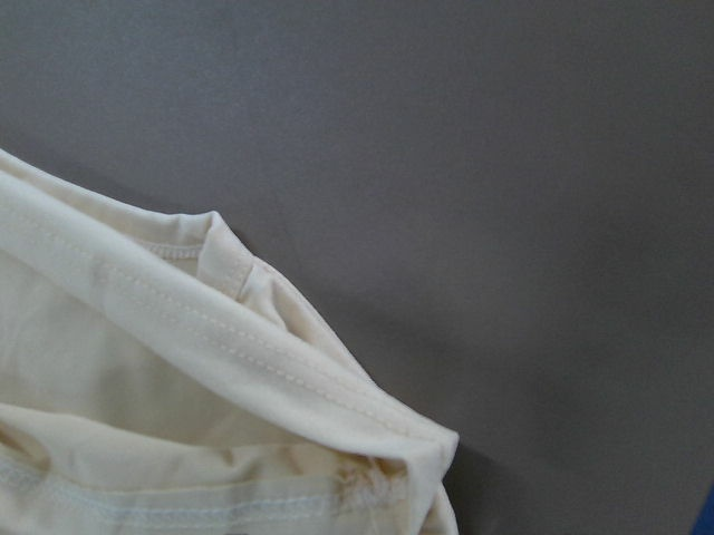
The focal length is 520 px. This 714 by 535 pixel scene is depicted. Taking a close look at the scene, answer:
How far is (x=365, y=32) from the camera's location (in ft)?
0.618

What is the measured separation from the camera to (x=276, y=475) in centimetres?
17.8

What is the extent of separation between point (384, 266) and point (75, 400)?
5.01 inches

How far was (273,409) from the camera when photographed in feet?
0.585

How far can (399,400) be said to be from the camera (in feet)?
0.576

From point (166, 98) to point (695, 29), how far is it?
0.189m

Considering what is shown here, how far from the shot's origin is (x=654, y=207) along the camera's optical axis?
0.545 feet

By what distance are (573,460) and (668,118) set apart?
115 mm

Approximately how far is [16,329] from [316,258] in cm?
12.1

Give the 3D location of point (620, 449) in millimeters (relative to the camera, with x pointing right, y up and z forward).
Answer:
(83, -58, 162)

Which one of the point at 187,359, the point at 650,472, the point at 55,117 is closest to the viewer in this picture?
the point at 650,472

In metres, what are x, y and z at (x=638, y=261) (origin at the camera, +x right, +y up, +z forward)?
(0.090, 0.001, 0.166)

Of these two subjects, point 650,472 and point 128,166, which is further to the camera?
point 128,166

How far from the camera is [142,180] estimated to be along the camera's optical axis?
20.0 cm

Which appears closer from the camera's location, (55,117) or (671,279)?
(671,279)

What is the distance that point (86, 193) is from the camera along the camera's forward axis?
0.655 ft

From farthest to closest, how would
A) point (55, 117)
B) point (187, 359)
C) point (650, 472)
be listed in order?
point (55, 117)
point (187, 359)
point (650, 472)

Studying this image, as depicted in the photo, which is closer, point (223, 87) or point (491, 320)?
point (491, 320)

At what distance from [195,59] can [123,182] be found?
0.055 m

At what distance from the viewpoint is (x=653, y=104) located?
0.169 metres

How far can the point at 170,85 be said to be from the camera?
201mm

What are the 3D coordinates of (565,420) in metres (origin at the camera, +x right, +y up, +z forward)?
(0.067, -0.050, 0.166)

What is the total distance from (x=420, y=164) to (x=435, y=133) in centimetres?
1.2
